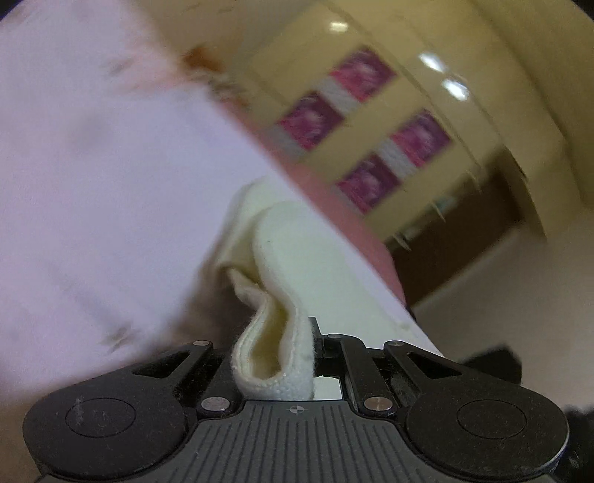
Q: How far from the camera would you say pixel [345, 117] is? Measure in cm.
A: Approximately 220.1 cm
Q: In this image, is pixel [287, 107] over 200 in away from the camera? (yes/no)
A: No
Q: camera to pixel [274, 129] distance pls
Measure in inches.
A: Approximately 90.7 in
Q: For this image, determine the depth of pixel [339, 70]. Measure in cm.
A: Approximately 200.0 cm
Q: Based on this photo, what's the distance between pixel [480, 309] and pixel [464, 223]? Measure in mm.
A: Approximately 1053 mm
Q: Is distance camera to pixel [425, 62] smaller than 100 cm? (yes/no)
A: No
